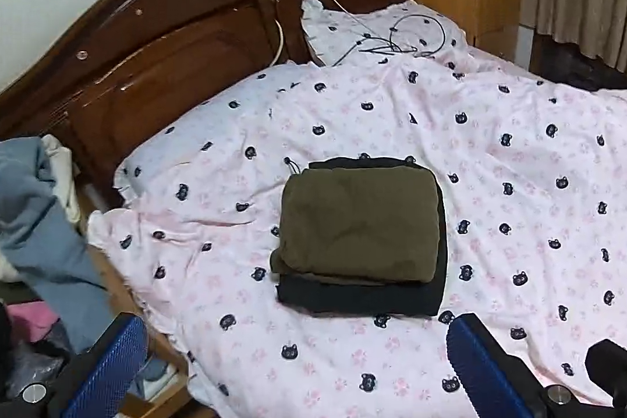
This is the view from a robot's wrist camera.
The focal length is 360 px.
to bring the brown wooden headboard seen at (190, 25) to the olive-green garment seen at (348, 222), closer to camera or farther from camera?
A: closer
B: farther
A
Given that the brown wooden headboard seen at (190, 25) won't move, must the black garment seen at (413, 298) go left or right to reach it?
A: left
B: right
A
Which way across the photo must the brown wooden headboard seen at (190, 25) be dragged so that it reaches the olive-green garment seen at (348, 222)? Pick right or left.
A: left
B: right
B
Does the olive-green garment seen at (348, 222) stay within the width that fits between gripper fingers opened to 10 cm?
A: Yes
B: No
B
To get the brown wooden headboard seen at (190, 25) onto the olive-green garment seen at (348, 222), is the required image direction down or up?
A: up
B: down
B
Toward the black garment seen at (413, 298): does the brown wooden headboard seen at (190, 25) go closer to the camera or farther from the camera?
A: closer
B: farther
A
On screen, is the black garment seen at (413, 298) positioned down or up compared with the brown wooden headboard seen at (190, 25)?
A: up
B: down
B
